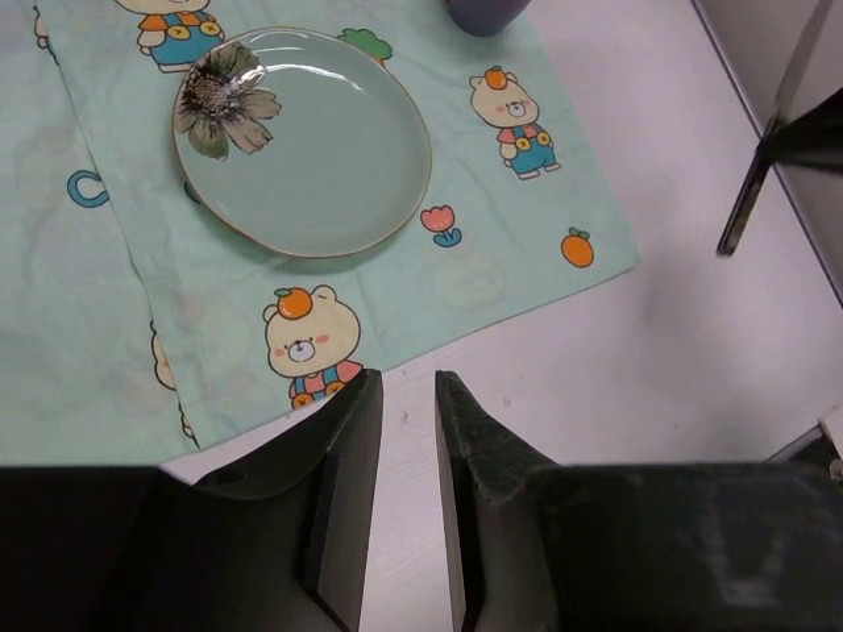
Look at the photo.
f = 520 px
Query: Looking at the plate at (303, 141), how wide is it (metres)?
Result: It's about 0.193 m across.
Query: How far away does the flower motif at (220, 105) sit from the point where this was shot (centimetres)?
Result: Depth: 39.1 cm.
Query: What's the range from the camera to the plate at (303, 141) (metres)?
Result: The depth is 0.413 m.
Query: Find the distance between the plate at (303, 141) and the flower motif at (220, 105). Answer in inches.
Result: Straight line: 2.6 in.
